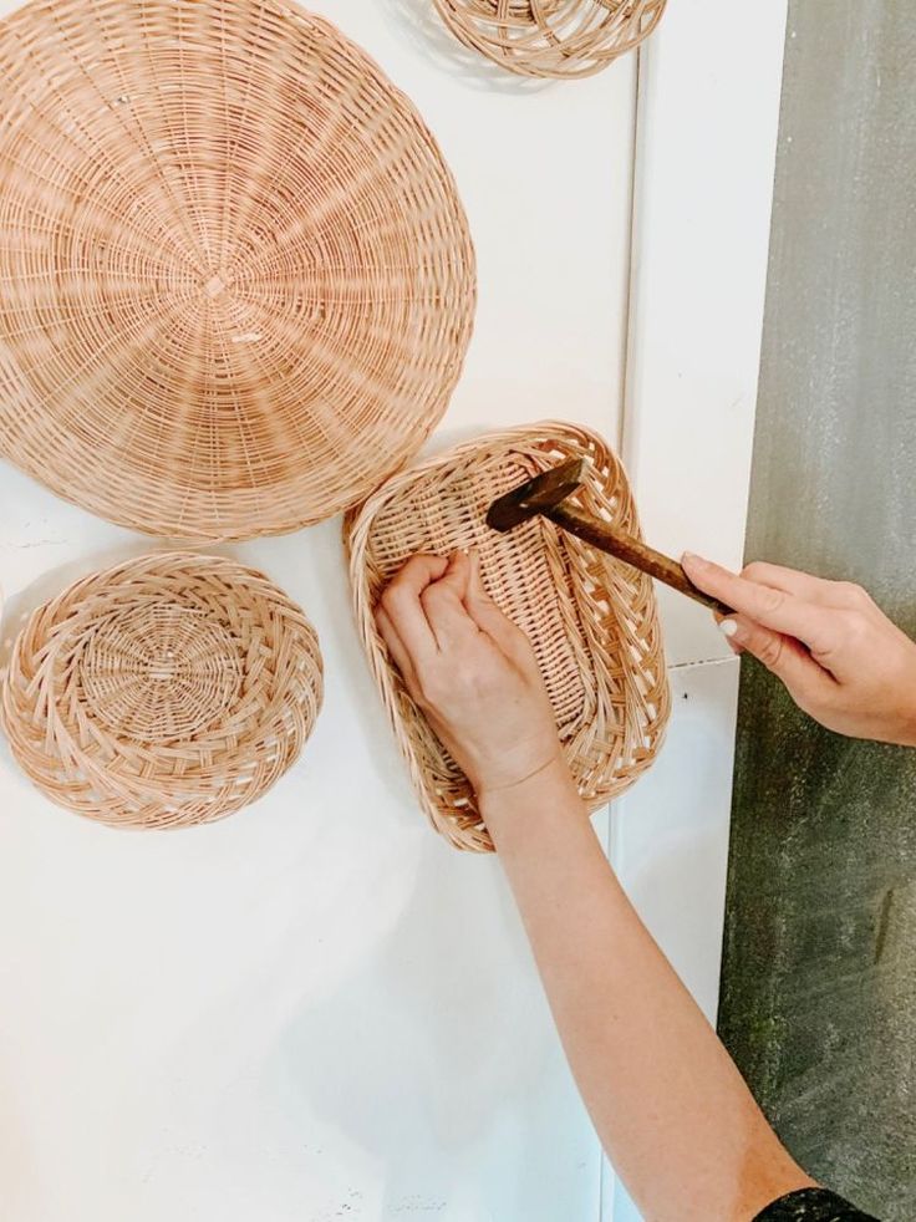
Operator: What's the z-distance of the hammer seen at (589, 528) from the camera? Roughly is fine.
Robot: Approx. 84 centimeters
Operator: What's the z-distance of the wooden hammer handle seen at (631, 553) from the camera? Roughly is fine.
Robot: Approx. 83 centimeters
